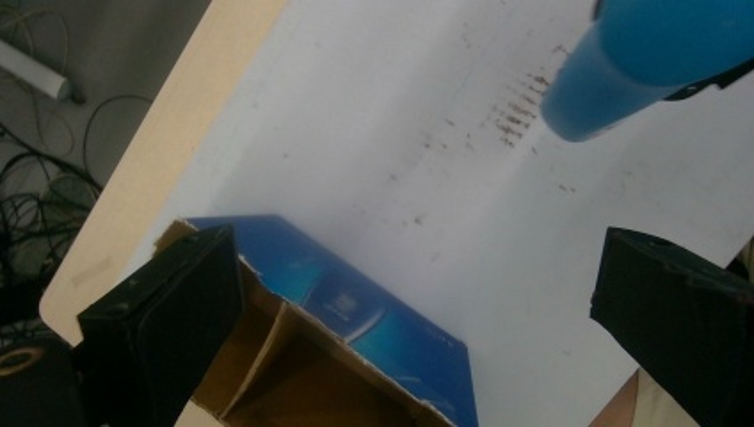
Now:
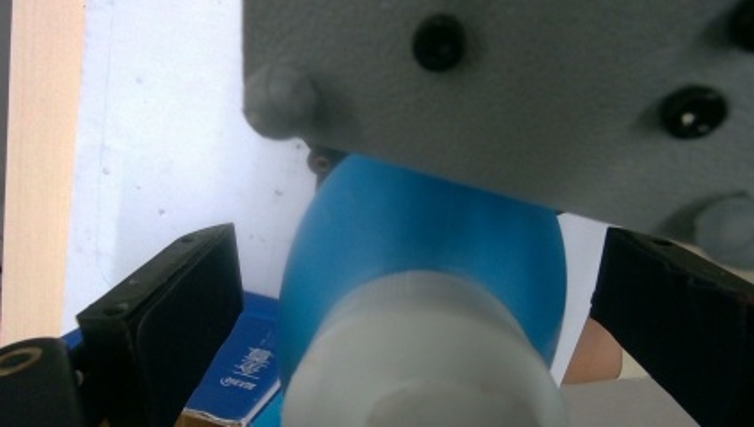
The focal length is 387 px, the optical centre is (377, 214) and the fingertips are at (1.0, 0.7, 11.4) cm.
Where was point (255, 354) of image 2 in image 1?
[345, 299]
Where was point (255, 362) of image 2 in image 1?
[346, 303]
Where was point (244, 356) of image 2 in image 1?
[337, 297]
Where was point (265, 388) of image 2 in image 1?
[356, 326]
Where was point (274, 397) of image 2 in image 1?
[365, 334]
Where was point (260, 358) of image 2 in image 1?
[349, 303]
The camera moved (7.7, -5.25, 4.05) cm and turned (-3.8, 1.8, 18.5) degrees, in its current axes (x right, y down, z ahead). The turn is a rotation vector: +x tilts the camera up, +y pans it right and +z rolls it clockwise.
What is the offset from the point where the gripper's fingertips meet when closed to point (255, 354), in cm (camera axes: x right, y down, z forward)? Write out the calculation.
In image 1: (345, 299)
Lens distortion: small
Without the rotation = (345, 299) rotated by (3.8, -1.8, -18.5) degrees = (358, 281)
Parallax in x = 358 - 255 = 103 px
Pixels from centre = 358 - 377 = -19 px
Depth = (focal length * move right - pixels from centre * move ahead) / parallax = (387 * 7.7 - (-19) * 4.05) / 103 = (2979.9 - (-76.95)) / 103 = 3056.85 / 103 = 29.7 cm
Right of the camera ~ -9.5 cm
Down from the camera ~ 10.9 cm
Offset = (right, down, depth) - fingertips = (-9.5, 10.9, 29.7) - (1.0, 0.7, 11.4) = (-10.5, 10.2, 18.3) cm
Would the fingertips close on that exact spot? no
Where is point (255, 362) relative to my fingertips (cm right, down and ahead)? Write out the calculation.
In image 1: (346, 303)
Lens distortion: small
Without the rotation = (346, 303) rotated by (3.8, -1.8, -18.5) degrees = (360, 284)
Parallax in x = 360 - 255 = 105 px
Pixels from centre = 360 - 377 = -17 px
Depth = (focal length * move right - pixels from centre * move ahead) / parallax = (387 * 7.7 - (-17) * 4.05) / 105 = (2979.9 - (-68.85)) / 105 = 3048.75 / 105 = 29.0 cm
Right of the camera = (x - centre x) * depth / focal length = (255 - 377) * 29.0 / 387 = -9.1 cm
Down from the camera = (y - centre y) * depth / focal length = (362 - 214) * 29.0 / 387 = 11.1 cm
Offset = (right, down, depth) - fingertips = (-9.1, 11.1, 29.0) - (1.0, 0.7, 11.4) = (-10.1, 10.4, 17.6) cm
Would the fingertips close on that exact spot? no
